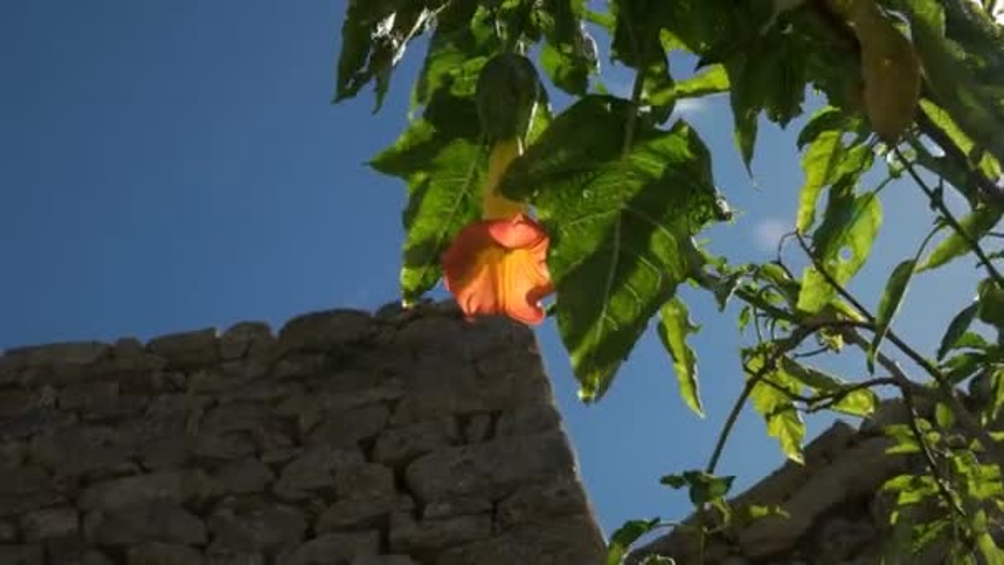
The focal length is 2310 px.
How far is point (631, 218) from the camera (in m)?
1.471
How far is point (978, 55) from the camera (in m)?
1.387
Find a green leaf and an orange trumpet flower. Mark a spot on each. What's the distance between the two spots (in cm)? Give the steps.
Green leaf: pixel (615, 225), depth ≈ 146.9 cm
Orange trumpet flower: pixel (499, 253), depth ≈ 159.5 cm
Offset in the image plane ≈ 7.5 cm
Depth offset = 159.5 − 146.9 = 12.6 cm
Distance = √(offset in the image plane² + depth offset²) = √(7.5² + 12.6²) = 14.7 cm
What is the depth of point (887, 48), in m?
1.343
